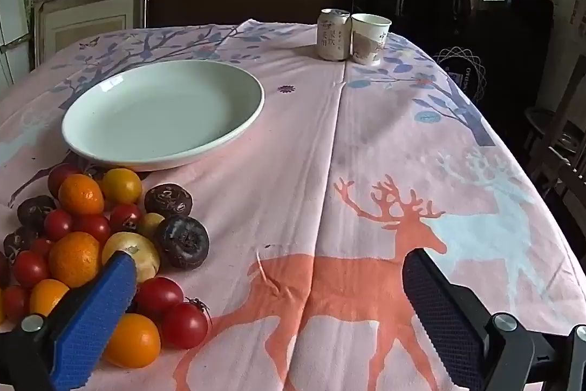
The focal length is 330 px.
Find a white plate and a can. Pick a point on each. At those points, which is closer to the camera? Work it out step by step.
White plate: at (162, 114), depth ≈ 41.8 cm
Can: at (333, 24), depth ≈ 55.1 cm
Depths: 41.8 < 55.1
Closer: white plate
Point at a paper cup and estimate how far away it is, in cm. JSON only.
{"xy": [369, 29], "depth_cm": 53.0}
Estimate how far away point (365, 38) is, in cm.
54.4
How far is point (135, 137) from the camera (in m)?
0.37
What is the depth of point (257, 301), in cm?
21.5
